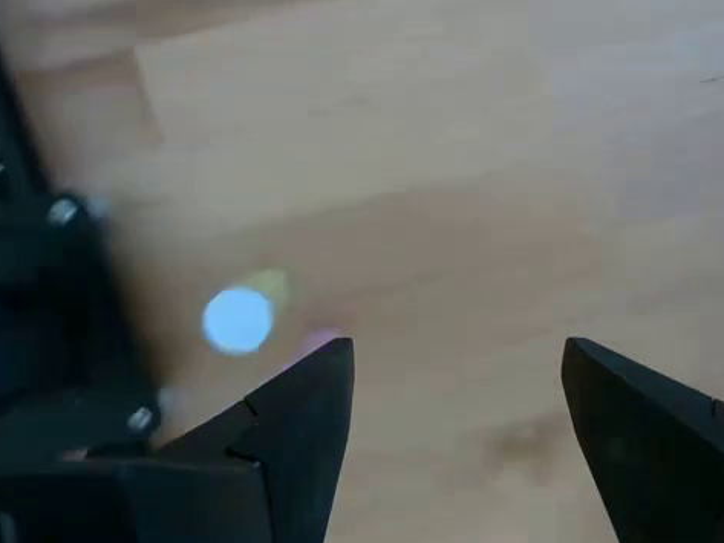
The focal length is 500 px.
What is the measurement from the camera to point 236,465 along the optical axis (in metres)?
0.06

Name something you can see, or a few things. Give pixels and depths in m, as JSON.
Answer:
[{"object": "white-capped bottle", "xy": [236, 320], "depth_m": 0.208}]

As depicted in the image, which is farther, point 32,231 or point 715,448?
point 32,231

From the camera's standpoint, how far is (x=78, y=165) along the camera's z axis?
26.0 cm

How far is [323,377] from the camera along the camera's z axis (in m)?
0.08

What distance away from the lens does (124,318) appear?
25.0cm

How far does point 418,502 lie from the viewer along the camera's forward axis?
0.959 ft

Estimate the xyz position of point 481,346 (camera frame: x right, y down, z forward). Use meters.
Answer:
(0.067, 0.042, 0.271)

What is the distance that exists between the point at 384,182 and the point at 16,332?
0.17 m

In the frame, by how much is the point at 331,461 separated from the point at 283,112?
0.20 metres

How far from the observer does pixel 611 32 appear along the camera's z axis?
23.5 centimetres

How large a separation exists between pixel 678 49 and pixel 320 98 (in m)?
0.18

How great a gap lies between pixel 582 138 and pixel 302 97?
144mm

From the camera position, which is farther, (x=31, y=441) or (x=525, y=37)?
(x=31, y=441)

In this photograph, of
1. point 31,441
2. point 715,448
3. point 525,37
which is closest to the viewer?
point 715,448

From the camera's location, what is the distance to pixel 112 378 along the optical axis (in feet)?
0.83

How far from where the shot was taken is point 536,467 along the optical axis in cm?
28.5

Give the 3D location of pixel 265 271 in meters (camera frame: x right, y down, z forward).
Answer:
(-0.050, 0.000, 0.266)
